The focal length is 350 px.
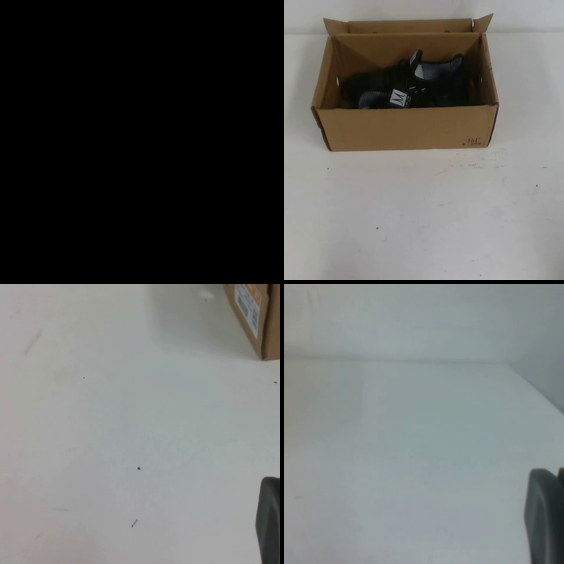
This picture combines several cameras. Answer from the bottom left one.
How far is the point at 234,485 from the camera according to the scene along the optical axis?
247 mm

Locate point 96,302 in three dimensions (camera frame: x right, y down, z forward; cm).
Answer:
(-5.6, -15.7, 46.4)

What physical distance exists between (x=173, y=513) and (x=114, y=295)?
335 mm

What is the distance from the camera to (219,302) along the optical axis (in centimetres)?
43.3

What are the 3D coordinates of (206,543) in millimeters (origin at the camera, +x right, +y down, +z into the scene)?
(42, 74, 219)

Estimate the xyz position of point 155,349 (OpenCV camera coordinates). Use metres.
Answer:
(0.016, -0.079, 0.376)

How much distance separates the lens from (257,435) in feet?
0.91

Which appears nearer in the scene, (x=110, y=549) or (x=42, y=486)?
(x=110, y=549)

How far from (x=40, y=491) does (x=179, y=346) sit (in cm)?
20.9

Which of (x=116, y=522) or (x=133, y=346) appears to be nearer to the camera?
(x=116, y=522)

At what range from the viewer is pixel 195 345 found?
374mm

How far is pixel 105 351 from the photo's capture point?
382 millimetres

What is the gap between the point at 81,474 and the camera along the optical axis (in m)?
0.27

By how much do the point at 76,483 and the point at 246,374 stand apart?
0.613 ft

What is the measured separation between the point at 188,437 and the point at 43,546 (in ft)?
0.44

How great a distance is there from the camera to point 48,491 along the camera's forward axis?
258 millimetres

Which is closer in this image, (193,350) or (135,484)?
(135,484)

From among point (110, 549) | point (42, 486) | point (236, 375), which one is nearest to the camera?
point (110, 549)

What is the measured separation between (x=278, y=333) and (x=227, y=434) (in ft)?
0.38

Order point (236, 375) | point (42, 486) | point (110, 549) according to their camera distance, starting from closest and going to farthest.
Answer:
point (110, 549), point (42, 486), point (236, 375)

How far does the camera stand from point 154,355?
36.8 cm

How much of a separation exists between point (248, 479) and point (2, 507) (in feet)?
0.57

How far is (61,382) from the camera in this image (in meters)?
0.35
